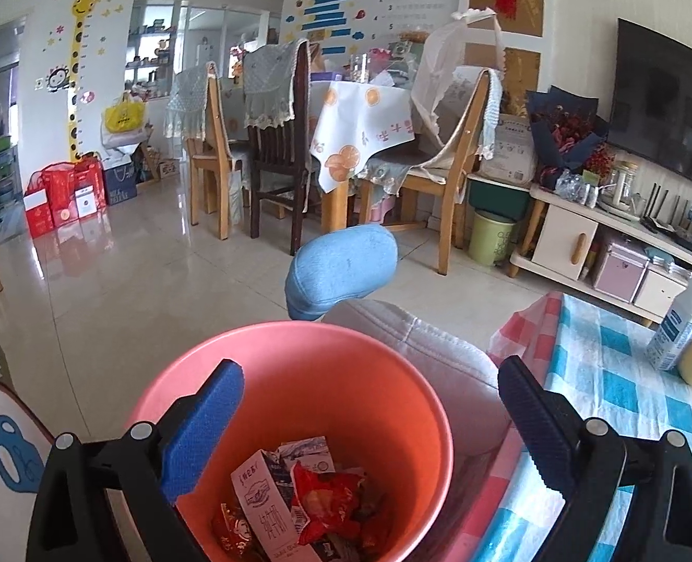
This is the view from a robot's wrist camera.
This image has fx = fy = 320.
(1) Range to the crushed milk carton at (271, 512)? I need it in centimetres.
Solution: 22.6 centimetres, roughly.
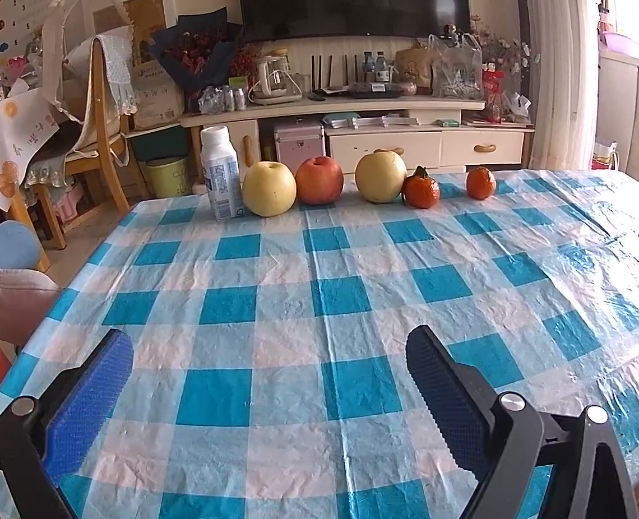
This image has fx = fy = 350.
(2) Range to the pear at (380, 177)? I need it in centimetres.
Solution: 49.0 centimetres, roughly.
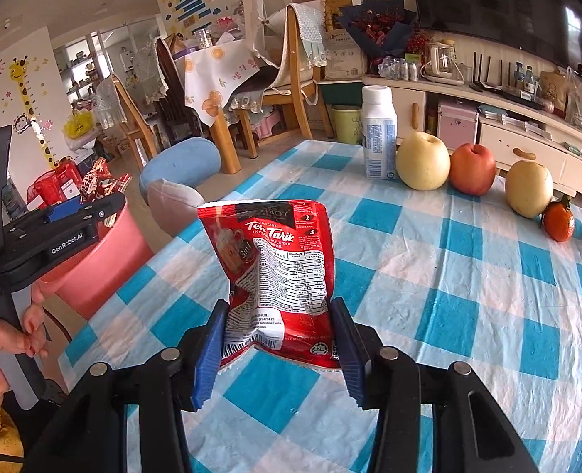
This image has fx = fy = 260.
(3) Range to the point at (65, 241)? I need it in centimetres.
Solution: 11.9 centimetres, roughly.
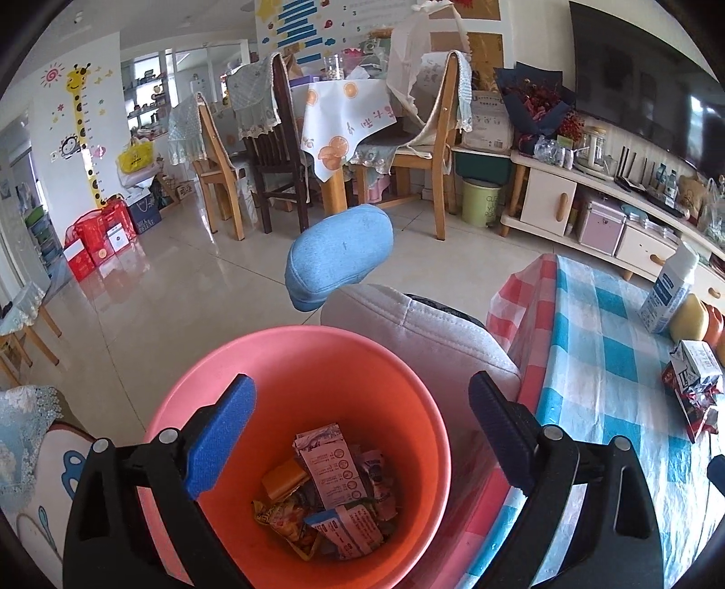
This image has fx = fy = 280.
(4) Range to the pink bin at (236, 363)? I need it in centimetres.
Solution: 21.1 centimetres, roughly.
